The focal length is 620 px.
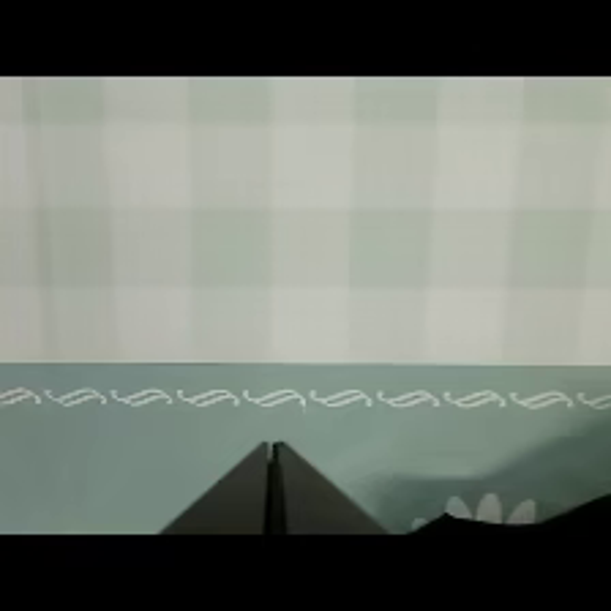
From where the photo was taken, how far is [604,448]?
350 mm

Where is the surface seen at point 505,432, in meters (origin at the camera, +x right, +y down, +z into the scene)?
(0.134, 0.052, 0.349)

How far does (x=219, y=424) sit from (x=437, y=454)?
124mm

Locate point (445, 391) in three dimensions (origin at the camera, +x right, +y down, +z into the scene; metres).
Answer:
(0.099, 0.029, 0.344)

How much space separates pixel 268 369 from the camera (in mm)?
342

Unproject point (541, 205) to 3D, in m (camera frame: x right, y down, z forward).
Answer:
(0.141, -0.068, 0.321)

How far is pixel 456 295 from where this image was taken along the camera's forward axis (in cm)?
33.1

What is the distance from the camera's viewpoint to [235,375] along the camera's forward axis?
343mm

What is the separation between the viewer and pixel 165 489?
0.359 meters

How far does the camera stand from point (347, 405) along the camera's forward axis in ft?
1.136

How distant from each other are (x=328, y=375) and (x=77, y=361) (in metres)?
0.137

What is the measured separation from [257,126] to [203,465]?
18.6cm

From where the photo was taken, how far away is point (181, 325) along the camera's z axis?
337 millimetres

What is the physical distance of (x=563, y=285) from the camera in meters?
0.328

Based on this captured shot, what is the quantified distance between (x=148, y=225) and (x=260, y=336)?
8.3 centimetres

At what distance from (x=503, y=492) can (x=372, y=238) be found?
164mm

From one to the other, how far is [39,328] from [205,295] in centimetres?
9.2

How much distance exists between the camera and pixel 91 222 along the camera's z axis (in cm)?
32.5
